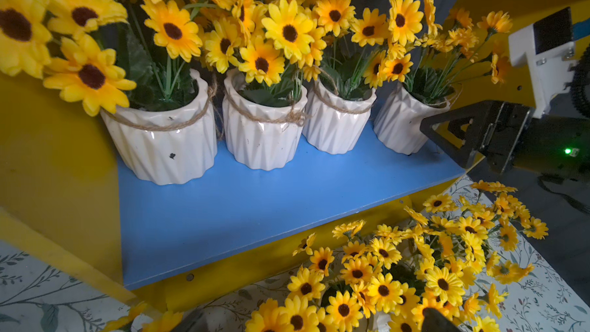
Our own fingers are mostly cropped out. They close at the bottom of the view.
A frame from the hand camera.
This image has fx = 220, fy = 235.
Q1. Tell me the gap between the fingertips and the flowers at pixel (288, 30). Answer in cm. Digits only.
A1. 18

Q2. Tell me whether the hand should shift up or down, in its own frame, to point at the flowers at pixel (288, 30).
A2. up

